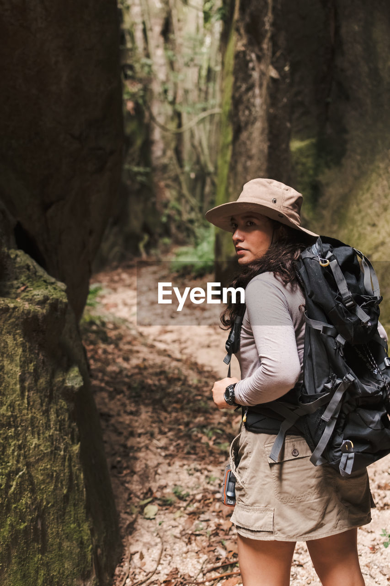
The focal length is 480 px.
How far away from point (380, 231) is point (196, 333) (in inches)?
160

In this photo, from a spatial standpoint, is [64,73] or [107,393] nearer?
[64,73]

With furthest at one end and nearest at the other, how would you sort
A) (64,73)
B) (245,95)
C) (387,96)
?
1. (245,95)
2. (387,96)
3. (64,73)

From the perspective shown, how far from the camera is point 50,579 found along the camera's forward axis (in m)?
2.51

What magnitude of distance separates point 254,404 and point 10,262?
6.17ft

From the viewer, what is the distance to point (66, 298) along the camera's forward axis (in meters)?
2.96

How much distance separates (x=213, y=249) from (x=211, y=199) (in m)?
6.35

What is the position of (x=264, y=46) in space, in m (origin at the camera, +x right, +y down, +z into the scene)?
(1.04, -3.65, 7.09)

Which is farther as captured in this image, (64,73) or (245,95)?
(245,95)

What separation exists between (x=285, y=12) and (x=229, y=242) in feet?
13.0

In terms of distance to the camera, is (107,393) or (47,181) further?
(107,393)

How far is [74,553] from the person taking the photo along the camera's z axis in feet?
8.71

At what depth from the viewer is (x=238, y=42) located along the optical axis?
7.95m

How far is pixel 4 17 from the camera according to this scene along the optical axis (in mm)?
3510

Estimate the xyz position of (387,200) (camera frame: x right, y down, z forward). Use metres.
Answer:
(2.03, -0.97, 5.03)

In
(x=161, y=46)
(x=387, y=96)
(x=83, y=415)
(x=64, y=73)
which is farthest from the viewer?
(x=161, y=46)

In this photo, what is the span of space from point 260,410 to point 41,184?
3.19 m

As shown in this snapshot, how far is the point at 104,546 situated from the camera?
9.78 ft

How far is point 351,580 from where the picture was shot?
2.02 metres

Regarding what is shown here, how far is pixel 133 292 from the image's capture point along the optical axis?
11.3 m

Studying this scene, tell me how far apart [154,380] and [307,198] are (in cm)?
305

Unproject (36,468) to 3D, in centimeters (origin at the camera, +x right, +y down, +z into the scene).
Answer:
(-85, 94, 256)

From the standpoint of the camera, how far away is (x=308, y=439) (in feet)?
6.13
